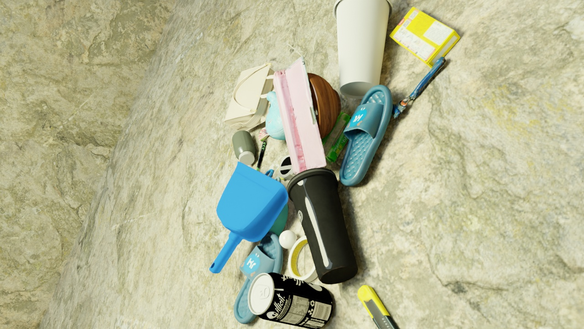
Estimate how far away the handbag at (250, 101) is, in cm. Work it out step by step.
Opposite edges: (265, 63), (246, 130)
Actual size across the view ≈ 20.2 cm
Size in the image = sqrt((265 - 246)^2 + (130 - 63)^2) = 70 px
Focal length ≈ 420 px
Depth = focal length * actual size / size in the image = 420 * 20.2 / 70 = 121.2 cm
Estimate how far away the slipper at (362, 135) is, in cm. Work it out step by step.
Opposite edges: (386, 86), (340, 182)
Actual size across the view ≈ 21.4 cm
Size in the image = sqrt((386 - 340)^2 + (182 - 86)^2) = 106 px
Depth = focal length * actual size / size in the image = 420 * 21.4 / 106 = 84.8 cm
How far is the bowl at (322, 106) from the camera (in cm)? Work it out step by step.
Opposite edges: (309, 72), (323, 139)
Actual size across the view ≈ 14.5 cm
Size in the image = sqrt((323 - 309)^2 + (139 - 72)^2) = 68 px
Depth = focal length * actual size / size in the image = 420 * 14.5 / 68 = 89.6 cm
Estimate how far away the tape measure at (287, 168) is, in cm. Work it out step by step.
Opposite edges: (284, 159), (288, 179)
Actual size across the view ≈ 5.3 cm
Size in the image = sqrt((288 - 284)^2 + (179 - 159)^2) = 20 px
Depth = focal length * actual size / size in the image = 420 * 5.3 / 20 = 111.3 cm
